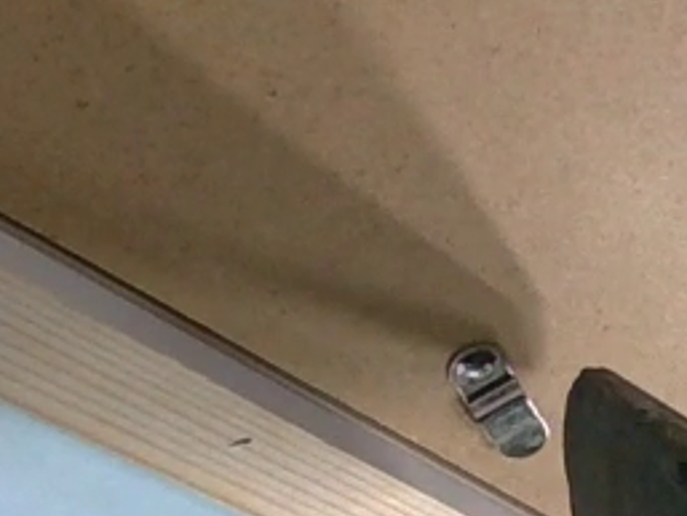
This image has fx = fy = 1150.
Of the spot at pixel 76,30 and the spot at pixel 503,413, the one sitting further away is the spot at pixel 503,413.
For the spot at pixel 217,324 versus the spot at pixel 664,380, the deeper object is the spot at pixel 664,380.
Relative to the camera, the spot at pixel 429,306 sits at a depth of 0.15 m.
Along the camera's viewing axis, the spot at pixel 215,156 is 0.13 m out.
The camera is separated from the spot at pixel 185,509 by 0.17 m.
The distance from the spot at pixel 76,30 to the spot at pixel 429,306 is 0.06 m.
